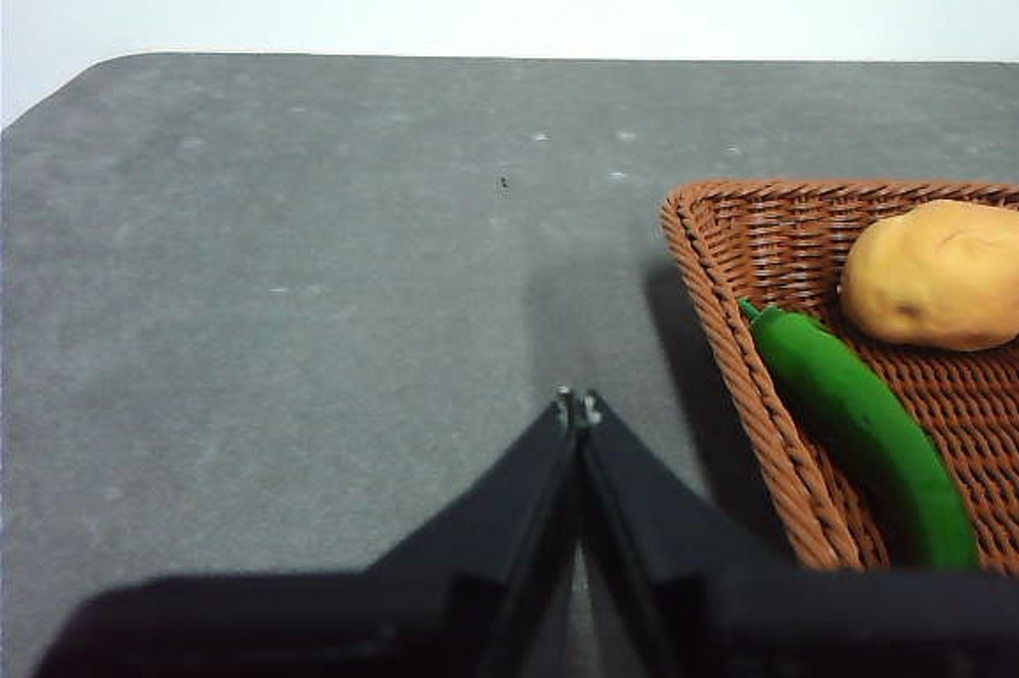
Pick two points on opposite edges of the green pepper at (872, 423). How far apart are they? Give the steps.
True span ≈ 3.2 cm
Edges: (828, 453), (901, 404)
Span in pixels = √((901 - 828)² + (453 - 404)²) = 88 px
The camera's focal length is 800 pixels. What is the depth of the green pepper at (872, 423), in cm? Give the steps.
Distance from the camera = focal length × true span / span in pixels = 800 × 3.2 / 88 = 29.1 cm
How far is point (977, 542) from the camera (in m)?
0.24
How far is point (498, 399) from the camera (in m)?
0.33
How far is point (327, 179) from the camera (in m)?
0.51
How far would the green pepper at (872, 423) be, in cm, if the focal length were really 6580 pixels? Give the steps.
Distance from the camera = focal length × true span / span in pixels = 6580 × 3.2 / 88 = 239.3 cm
